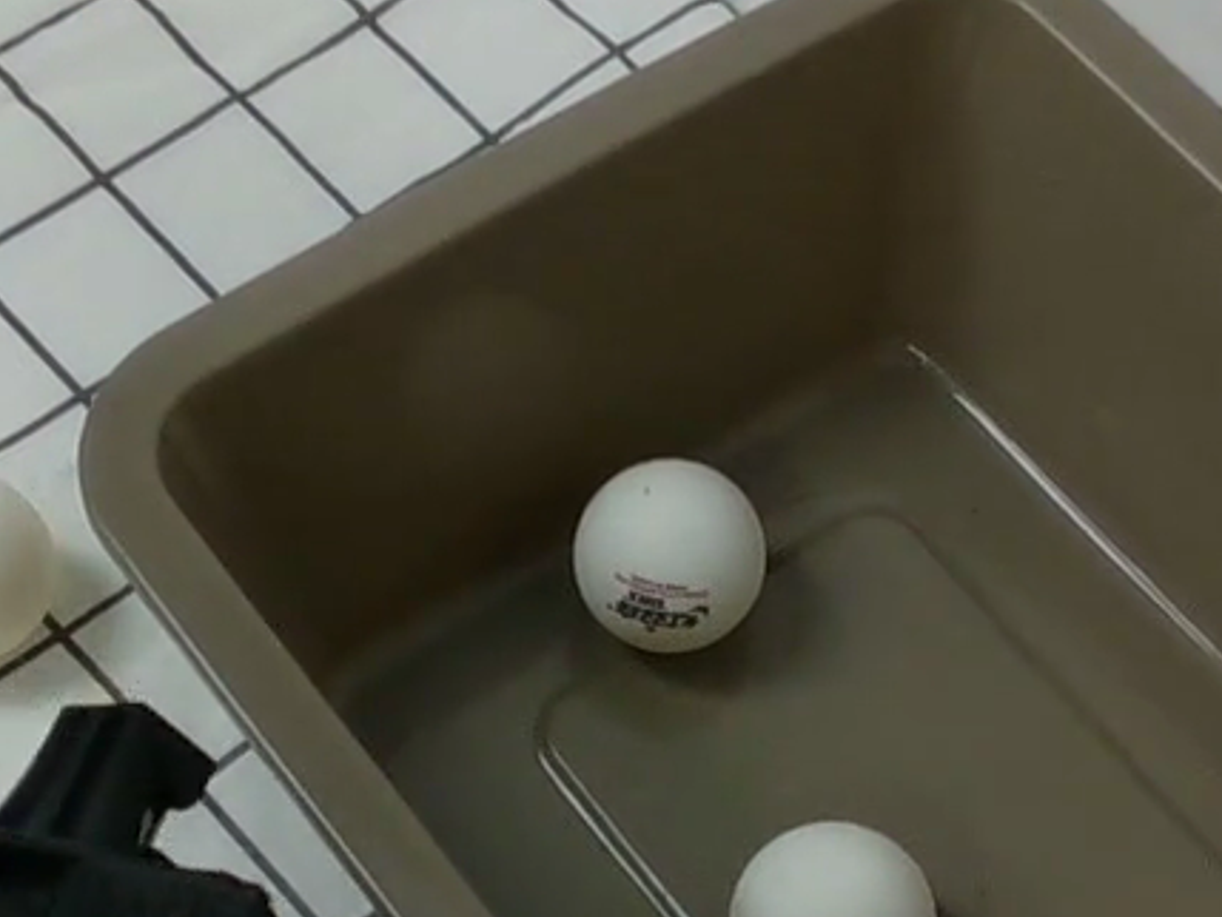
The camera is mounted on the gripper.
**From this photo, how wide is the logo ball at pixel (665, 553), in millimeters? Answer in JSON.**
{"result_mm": 40}

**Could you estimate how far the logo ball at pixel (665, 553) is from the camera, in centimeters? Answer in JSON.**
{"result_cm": 53.0}

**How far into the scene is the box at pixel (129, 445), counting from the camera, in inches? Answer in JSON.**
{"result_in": 18.6}

